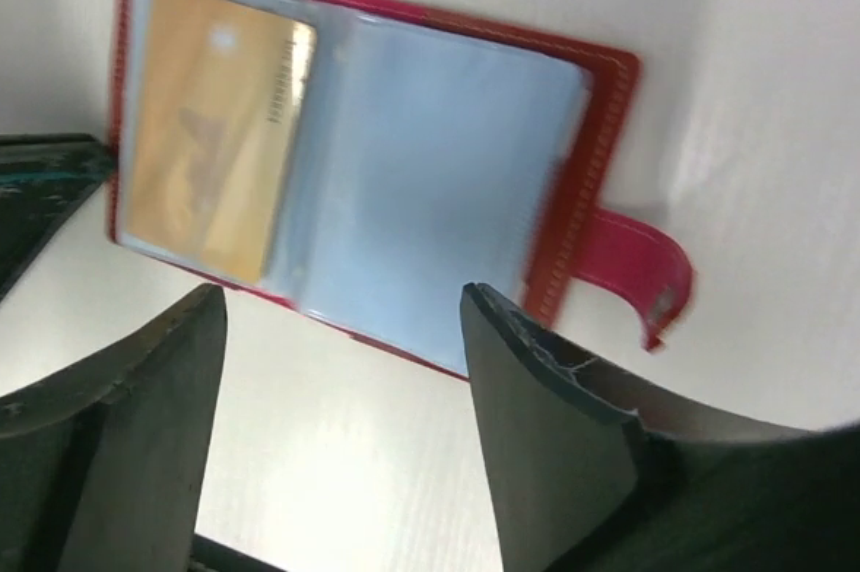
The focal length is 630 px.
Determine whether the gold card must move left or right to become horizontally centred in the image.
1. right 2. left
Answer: 1.
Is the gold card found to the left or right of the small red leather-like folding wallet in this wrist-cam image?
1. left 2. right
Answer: 1.
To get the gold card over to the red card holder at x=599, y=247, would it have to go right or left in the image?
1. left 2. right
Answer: 2.
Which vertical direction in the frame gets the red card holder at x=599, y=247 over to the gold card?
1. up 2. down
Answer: 1.
